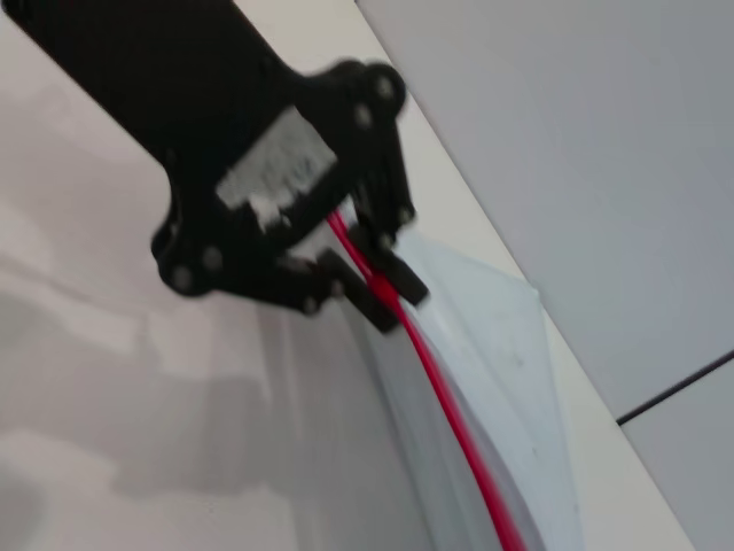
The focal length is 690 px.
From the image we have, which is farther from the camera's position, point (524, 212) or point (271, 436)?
point (524, 212)

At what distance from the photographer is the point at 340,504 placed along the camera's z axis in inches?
11.47

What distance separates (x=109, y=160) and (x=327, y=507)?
194mm

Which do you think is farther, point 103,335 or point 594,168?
point 594,168

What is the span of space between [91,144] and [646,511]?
0.34 meters

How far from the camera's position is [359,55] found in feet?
1.66

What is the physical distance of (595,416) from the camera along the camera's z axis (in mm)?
402

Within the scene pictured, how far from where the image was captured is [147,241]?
32.2 cm

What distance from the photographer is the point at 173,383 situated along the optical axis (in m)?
0.29

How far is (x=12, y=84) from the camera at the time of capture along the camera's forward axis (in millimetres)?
338

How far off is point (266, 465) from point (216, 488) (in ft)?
0.08

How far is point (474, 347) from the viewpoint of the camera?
1.232 ft

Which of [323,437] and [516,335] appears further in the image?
[516,335]

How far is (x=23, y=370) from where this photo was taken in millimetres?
262

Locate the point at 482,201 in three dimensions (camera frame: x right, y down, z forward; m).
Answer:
(0.073, -0.051, 0.470)

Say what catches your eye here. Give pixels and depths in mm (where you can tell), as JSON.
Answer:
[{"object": "bag", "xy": [504, 343], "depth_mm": 392}, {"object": "zipper", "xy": [458, 425]}]

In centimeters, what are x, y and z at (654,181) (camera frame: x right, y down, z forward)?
(15.0, -5.1, 37.6)

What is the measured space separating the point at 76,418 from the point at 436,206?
0.845 ft
